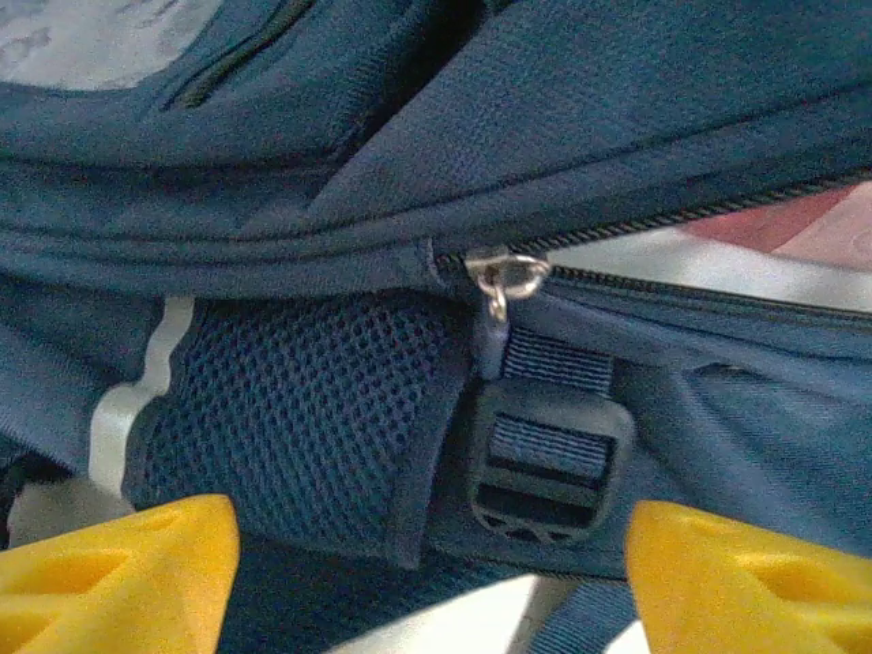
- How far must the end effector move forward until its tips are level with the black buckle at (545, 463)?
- 1.5 cm
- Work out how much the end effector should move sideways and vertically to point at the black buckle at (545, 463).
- 2.3 cm to the right and 0.2 cm up
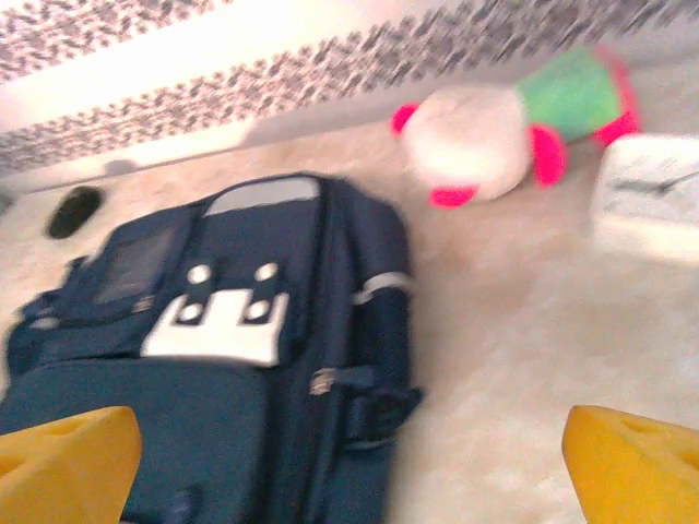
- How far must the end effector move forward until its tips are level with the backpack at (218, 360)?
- 17.3 cm
